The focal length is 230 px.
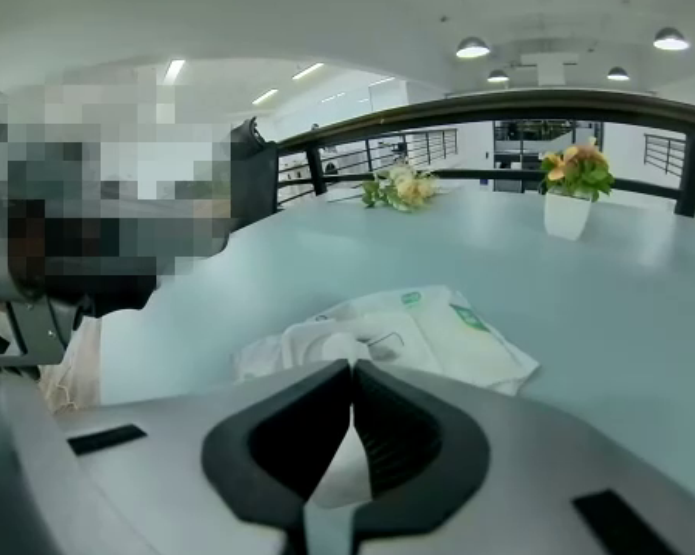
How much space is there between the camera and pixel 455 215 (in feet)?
1.37

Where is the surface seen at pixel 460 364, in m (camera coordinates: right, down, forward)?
(0.068, 0.054, 0.131)

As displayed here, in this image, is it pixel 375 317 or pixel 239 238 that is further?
pixel 239 238

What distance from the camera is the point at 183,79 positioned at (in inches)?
112.40

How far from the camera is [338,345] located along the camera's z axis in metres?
0.14

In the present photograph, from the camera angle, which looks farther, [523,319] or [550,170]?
[550,170]

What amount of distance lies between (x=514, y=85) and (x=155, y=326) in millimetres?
7118

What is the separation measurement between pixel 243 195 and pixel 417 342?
1285 mm

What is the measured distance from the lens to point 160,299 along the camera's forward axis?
0.36m

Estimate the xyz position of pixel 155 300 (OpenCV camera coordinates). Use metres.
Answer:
(-0.342, 0.050, 0.357)

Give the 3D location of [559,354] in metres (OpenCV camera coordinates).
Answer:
(0.165, 0.066, 0.142)

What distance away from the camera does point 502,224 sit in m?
0.34

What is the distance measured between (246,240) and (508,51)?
657.7 centimetres

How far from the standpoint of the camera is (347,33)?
2.23m

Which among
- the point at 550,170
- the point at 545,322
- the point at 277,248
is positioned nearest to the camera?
the point at 545,322

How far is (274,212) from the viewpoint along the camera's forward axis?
108.2 cm

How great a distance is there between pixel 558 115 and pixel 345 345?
28.68 inches

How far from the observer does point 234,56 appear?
1665 millimetres

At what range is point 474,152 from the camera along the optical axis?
17.856 ft

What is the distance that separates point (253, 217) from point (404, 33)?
14.712ft

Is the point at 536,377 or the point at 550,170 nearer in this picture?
the point at 536,377

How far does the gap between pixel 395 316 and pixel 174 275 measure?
47.9 centimetres

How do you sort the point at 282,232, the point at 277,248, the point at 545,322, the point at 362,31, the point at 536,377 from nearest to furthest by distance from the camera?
the point at 536,377, the point at 545,322, the point at 277,248, the point at 282,232, the point at 362,31
